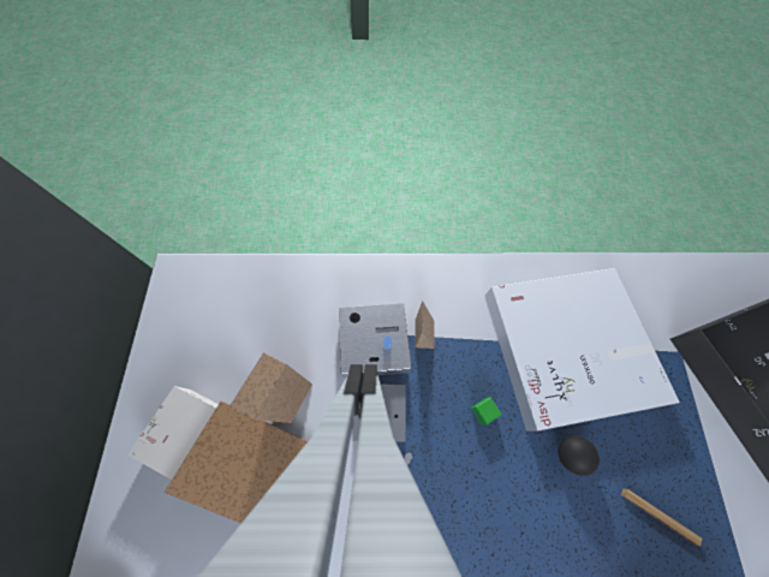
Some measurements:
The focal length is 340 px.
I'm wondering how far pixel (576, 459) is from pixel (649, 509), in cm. 10.9 cm
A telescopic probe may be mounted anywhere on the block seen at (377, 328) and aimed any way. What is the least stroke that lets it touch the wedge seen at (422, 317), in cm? 1.2 cm
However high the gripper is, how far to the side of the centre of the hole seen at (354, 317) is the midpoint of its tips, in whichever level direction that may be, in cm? 11.3 cm
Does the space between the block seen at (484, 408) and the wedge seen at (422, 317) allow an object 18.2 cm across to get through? no
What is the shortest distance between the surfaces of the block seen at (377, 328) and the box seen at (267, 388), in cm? 3.9 cm
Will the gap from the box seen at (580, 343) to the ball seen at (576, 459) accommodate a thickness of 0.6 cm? yes
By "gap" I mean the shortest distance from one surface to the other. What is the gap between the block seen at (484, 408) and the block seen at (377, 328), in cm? 8.9 cm
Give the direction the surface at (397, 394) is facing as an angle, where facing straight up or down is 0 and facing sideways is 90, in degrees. 0 deg
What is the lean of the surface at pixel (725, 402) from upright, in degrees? 0 deg
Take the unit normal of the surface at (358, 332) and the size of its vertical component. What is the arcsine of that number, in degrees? 90 deg
